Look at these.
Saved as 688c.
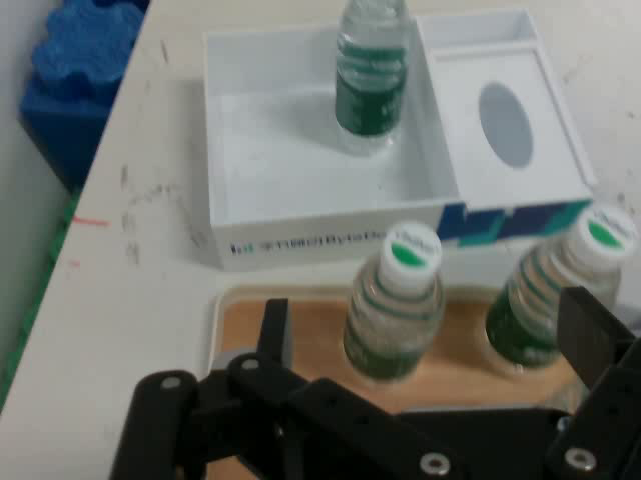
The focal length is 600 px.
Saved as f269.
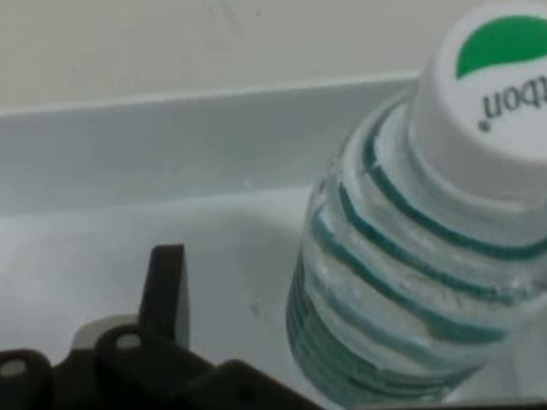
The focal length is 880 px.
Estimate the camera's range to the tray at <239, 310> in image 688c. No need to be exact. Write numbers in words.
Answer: Fifty centimetres.
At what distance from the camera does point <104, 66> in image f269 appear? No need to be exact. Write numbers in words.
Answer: Thirty-six centimetres.
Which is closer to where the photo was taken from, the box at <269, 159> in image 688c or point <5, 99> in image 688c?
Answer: The box at <269, 159> in image 688c.
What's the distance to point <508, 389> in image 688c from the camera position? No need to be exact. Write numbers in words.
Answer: Forty-six centimetres.
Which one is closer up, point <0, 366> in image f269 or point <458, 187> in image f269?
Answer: Point <0, 366> in image f269.
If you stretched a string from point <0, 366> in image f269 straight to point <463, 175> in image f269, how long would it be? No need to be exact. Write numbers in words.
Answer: Eight centimetres.
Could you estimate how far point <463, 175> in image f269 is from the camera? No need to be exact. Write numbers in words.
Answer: Fifteen centimetres.
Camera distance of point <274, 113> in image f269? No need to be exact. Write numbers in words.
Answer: Twenty-eight centimetres.
